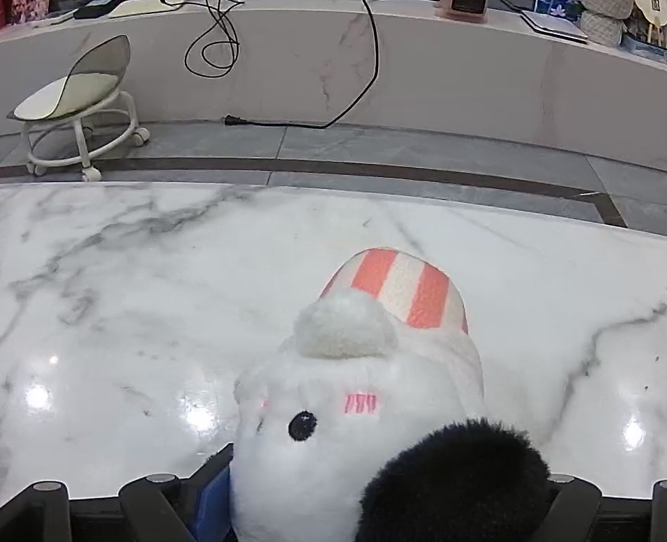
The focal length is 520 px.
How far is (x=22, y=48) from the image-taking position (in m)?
1.17

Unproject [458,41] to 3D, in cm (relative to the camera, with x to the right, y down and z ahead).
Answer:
(28.5, -55.0, 113.0)

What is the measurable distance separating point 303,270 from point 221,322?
2.05 inches

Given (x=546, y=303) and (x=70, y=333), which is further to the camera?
(x=546, y=303)

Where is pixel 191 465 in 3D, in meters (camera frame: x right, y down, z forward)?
(-0.054, 0.071, 0.181)

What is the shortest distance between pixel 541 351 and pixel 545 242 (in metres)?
0.09

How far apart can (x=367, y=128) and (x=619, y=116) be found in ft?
2.21

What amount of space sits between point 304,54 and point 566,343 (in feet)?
3.68

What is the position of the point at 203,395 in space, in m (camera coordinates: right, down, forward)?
(-0.054, 0.050, 0.205)

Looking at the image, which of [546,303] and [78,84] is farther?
[78,84]

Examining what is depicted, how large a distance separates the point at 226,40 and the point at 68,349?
1127 millimetres

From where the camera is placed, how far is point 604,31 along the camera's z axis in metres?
1.14

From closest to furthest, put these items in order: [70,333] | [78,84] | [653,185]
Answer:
1. [70,333]
2. [78,84]
3. [653,185]

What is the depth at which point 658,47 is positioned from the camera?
115.0 cm

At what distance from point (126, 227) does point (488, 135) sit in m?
1.17

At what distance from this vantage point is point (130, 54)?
46.68 inches

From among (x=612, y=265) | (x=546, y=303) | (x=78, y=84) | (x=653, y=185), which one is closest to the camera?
(x=546, y=303)

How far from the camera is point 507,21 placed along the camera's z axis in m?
1.17

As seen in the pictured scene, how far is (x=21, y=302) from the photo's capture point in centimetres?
24.4

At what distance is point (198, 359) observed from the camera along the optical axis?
0.719ft

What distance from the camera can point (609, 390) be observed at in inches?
8.25

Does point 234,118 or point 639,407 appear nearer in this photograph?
point 639,407

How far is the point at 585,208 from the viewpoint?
1.09 meters
